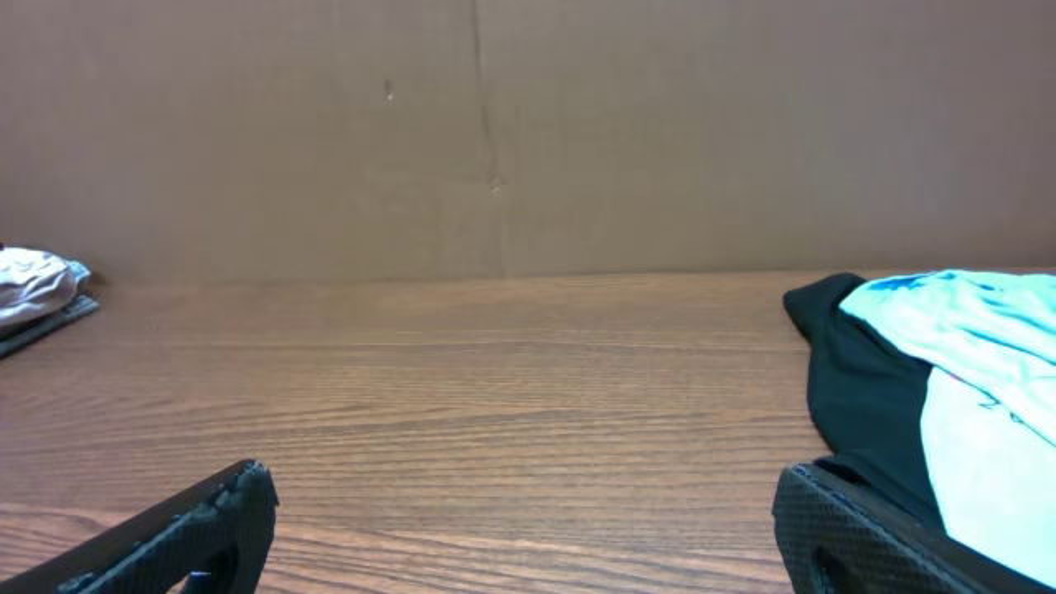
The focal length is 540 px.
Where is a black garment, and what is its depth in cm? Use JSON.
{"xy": [867, 381], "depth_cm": 38.3}
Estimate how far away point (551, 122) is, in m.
0.554
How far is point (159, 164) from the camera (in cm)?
63.4
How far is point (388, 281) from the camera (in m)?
0.666
